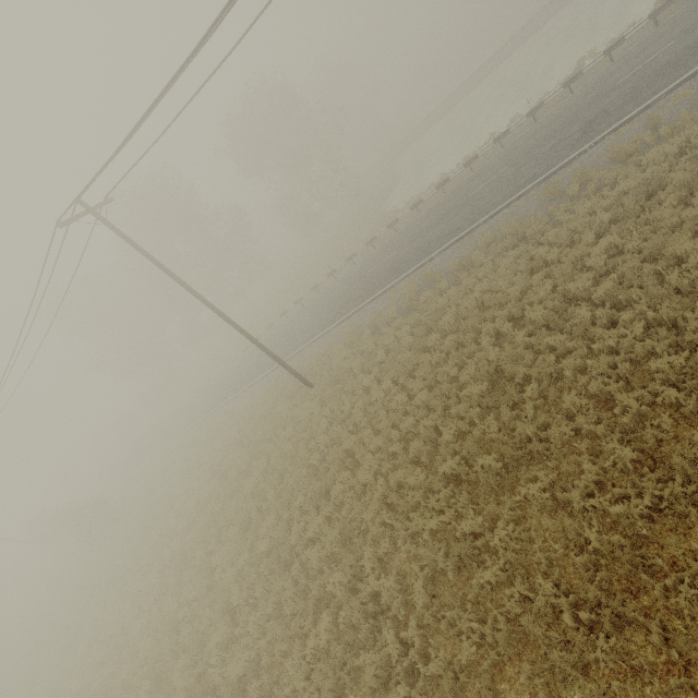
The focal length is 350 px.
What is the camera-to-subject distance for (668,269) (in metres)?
8.59

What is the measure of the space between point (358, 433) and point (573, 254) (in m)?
9.24

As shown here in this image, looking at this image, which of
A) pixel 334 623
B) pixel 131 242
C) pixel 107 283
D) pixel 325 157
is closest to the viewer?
pixel 334 623

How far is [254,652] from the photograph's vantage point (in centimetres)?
931

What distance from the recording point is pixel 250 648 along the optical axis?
9719 mm

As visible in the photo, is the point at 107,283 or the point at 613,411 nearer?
the point at 613,411

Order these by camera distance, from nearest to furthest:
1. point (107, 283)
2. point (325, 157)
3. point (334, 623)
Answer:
point (334, 623), point (325, 157), point (107, 283)

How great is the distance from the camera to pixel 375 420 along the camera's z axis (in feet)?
40.5

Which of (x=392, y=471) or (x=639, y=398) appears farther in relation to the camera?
(x=392, y=471)

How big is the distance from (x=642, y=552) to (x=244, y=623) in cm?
1055

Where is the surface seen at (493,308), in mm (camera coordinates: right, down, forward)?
(4833, -1368, 11672)

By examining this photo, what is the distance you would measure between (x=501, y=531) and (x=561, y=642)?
1.76 m

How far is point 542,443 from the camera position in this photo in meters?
7.38

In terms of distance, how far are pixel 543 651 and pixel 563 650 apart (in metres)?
0.48

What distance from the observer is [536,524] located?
6.98m

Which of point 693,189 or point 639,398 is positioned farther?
point 693,189

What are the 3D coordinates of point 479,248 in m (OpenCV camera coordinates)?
(5.79, -4.48, 15.49)

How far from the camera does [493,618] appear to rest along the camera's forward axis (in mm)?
6262

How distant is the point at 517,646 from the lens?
5781mm
